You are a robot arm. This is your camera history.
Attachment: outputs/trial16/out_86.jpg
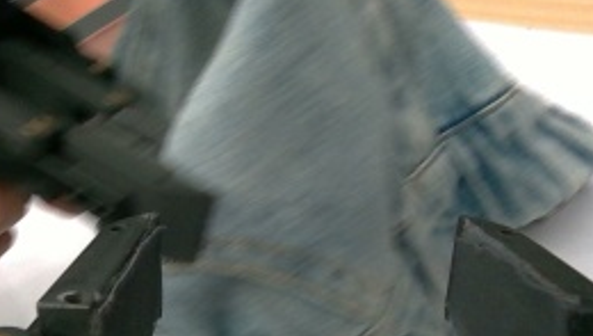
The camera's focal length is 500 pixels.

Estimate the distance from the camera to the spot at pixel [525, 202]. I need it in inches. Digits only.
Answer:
8.3
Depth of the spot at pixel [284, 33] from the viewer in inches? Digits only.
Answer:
5.6
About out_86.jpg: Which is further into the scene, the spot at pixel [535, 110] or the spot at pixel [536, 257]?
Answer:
spot at pixel [535, 110]
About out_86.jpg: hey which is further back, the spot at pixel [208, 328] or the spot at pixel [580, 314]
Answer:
spot at pixel [208, 328]
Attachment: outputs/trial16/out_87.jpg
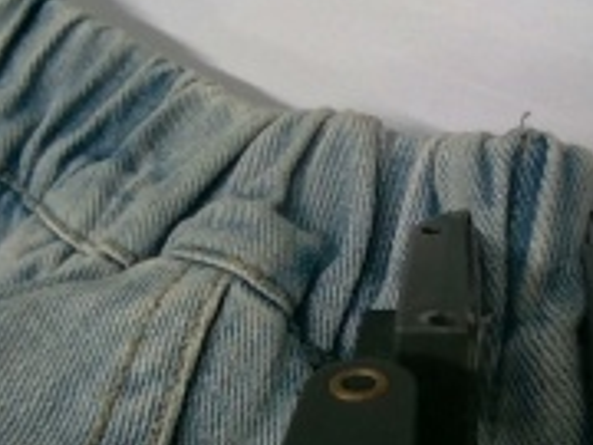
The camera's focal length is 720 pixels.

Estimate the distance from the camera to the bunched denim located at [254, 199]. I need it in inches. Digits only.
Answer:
5.5
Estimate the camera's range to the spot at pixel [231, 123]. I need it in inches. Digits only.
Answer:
6.6
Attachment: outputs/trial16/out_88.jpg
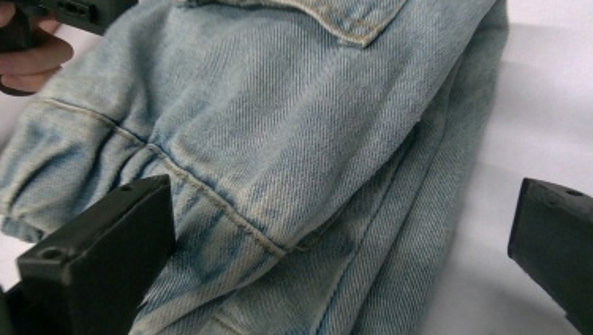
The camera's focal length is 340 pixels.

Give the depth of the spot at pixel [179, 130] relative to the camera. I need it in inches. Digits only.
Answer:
4.8
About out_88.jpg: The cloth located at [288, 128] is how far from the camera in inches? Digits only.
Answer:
4.1
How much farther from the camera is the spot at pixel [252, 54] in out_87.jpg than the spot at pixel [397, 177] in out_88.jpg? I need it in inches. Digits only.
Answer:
2.9
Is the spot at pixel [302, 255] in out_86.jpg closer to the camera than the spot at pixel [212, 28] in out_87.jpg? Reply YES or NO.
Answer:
YES
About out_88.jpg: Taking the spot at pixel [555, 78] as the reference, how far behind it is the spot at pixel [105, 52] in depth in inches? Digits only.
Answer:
0.8
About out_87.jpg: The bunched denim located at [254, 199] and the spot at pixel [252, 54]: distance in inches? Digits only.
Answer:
2.7
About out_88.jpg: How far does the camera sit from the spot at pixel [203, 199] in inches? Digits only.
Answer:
4.0
